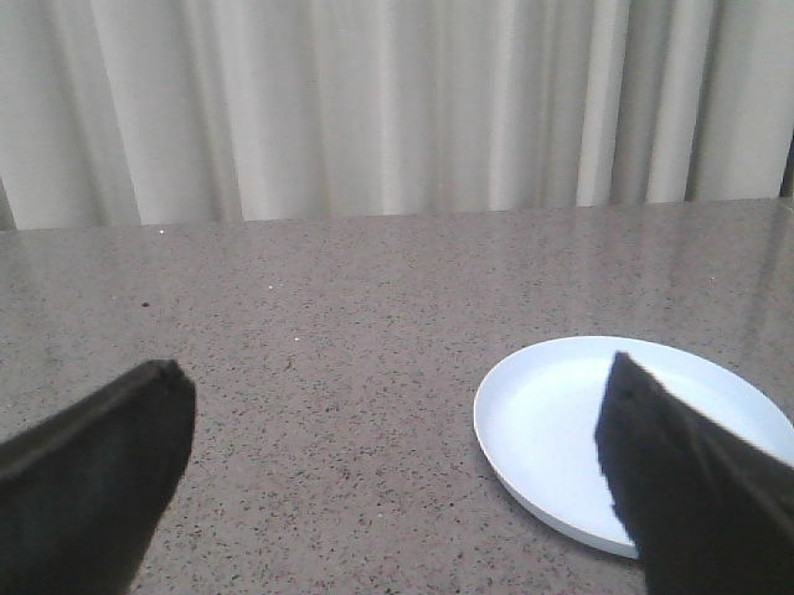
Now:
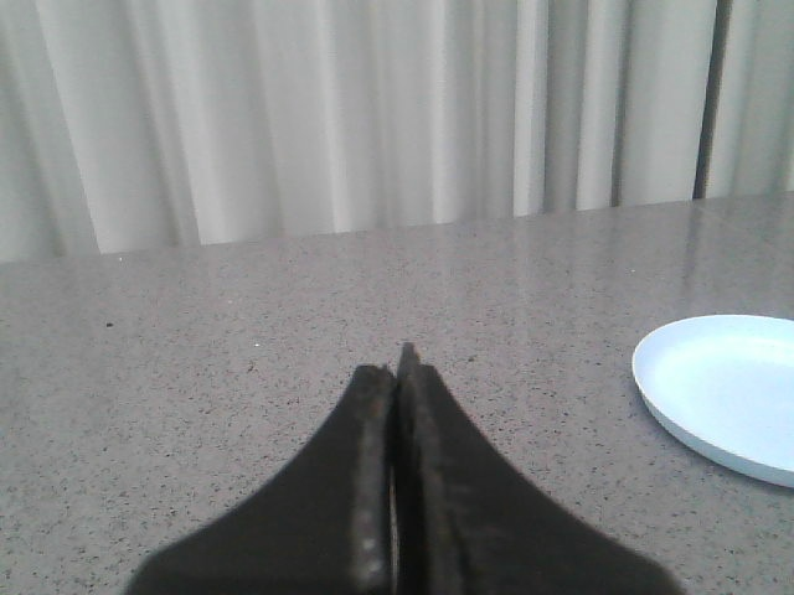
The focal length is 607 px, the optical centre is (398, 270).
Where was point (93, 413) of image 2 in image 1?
hidden
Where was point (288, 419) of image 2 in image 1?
[326, 429]
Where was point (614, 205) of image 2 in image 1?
[690, 199]
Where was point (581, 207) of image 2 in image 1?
[652, 200]
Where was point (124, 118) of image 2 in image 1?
[169, 85]
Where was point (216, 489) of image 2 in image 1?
[246, 507]
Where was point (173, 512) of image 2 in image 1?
[197, 532]
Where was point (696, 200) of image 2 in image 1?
[783, 198]
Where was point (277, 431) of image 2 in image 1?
[314, 443]
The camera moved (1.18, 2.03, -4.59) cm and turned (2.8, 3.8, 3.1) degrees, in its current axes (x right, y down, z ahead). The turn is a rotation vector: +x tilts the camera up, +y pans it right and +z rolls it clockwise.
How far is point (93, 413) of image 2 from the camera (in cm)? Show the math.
Match in image 1: hidden, so can't triangulate
Estimated depth ≈ 46.3 cm
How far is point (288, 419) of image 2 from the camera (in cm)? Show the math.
Match in image 1: (326, 429)
Lens distortion: small
With the camera's turn undone = (326, 429) rotated by (-2.8, -3.8, -3.1) degrees = (293, 468)
Disparity in y = 468 - 419 = 49 px
Pixels from centre = 468 - 270 = 198 px
Depth = (focal length × move down - pixels from centre × move ahead) / disparity = (607 × 2.03 - 198 × (-4.59)) / 49 = (1232.21 - (-908.82)) / 49 = 2141.03 / 49 = 43.7 cm
